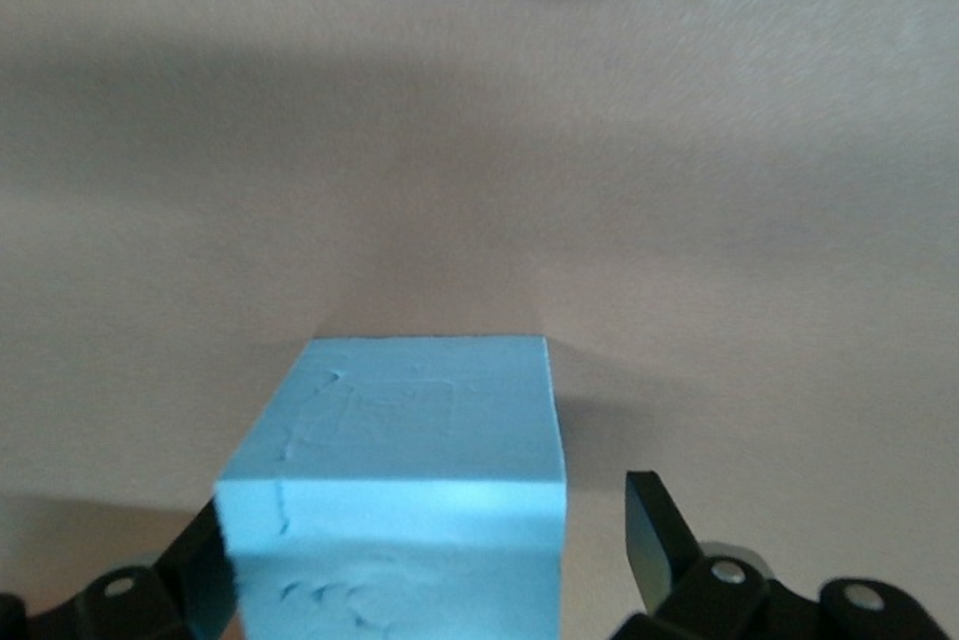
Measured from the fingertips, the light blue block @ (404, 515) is 66 mm away.
